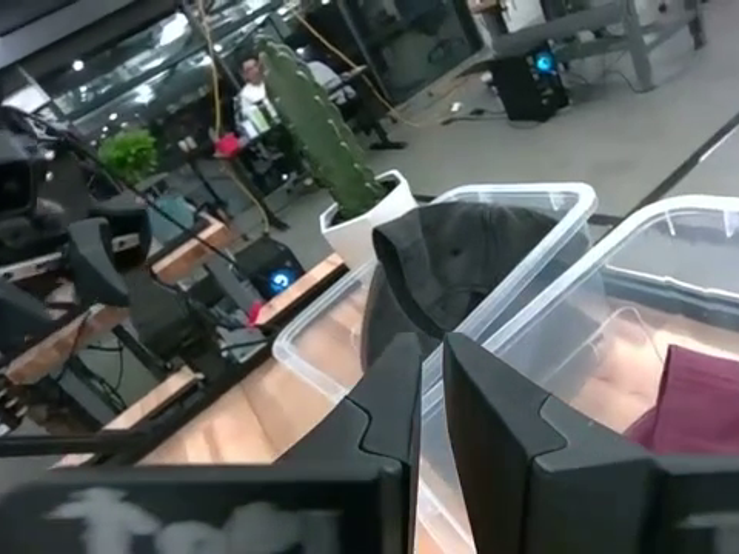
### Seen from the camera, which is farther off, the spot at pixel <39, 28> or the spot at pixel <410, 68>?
spot at pixel <410, 68>

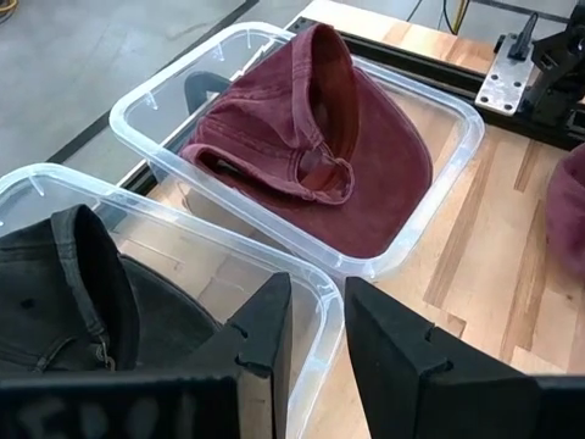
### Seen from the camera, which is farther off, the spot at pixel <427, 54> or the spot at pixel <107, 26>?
spot at pixel <107, 26>

